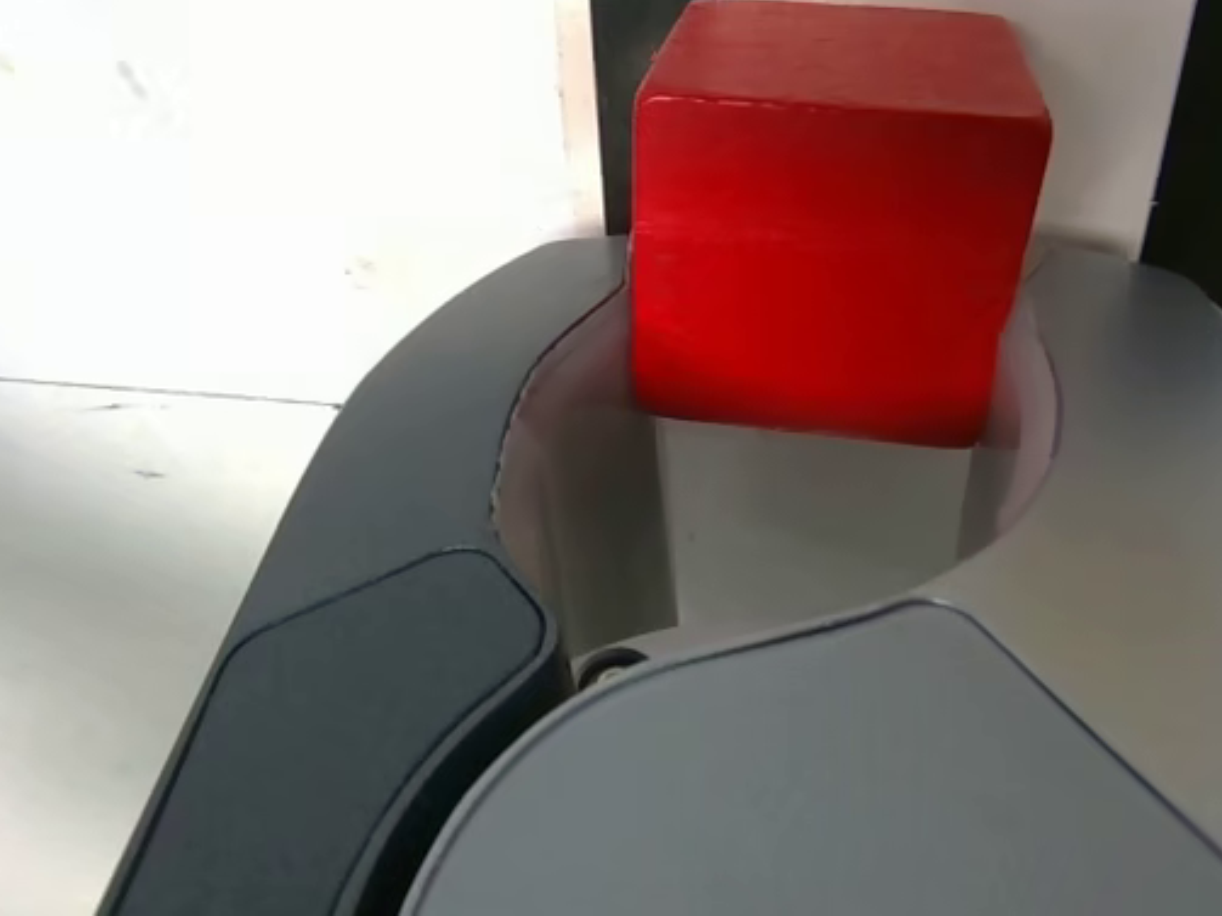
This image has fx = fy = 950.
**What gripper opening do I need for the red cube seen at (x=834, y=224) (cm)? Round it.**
approximately 4 cm

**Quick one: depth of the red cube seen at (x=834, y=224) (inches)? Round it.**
approximately 4 in

